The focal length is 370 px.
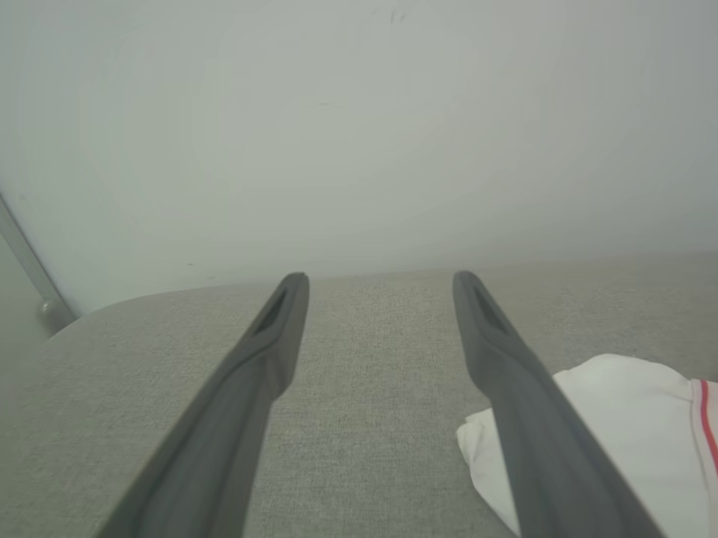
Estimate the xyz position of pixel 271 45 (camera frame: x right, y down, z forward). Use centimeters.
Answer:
(-11.1, -28.5, 46.6)

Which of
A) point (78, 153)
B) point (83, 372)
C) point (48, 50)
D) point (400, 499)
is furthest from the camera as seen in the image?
point (78, 153)

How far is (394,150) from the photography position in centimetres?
51.1

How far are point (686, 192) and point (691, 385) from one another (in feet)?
1.48

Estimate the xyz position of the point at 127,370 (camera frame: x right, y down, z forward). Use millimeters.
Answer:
(-187, 83, 316)

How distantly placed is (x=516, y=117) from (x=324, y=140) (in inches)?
10.42

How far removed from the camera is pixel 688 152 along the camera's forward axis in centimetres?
46.4

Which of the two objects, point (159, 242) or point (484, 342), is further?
point (159, 242)

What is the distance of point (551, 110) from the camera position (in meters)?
0.46

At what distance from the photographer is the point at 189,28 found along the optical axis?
46.6 cm

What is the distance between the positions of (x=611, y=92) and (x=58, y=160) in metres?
0.80

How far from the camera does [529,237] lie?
1.812 feet

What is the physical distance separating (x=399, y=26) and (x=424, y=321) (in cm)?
36.9

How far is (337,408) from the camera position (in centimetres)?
24.0

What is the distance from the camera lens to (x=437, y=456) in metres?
0.20

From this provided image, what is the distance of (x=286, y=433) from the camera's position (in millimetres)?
232

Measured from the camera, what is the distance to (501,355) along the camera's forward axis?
0.238ft

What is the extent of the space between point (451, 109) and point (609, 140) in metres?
0.23

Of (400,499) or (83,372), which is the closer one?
(400,499)

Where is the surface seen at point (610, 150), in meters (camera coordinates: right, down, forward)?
(0.355, -0.168, 0.477)

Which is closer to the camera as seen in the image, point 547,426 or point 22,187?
point 547,426

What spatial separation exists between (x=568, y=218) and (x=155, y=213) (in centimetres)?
64.4

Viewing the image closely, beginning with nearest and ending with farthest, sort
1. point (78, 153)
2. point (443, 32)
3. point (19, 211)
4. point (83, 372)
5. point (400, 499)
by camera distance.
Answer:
point (400, 499)
point (83, 372)
point (443, 32)
point (78, 153)
point (19, 211)
